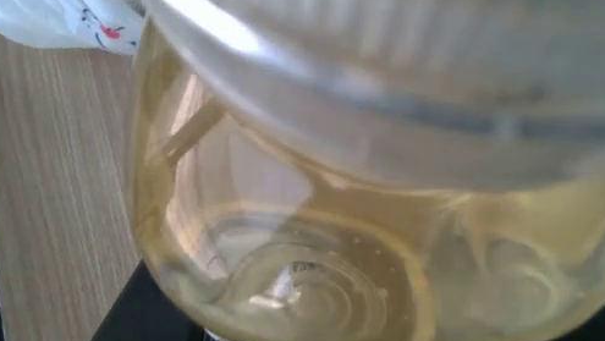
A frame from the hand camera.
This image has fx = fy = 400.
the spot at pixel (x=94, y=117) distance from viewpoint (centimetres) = 31.7
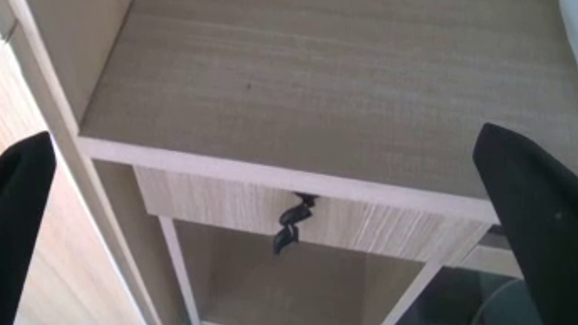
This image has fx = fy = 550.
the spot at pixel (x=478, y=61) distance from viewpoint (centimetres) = 44.4
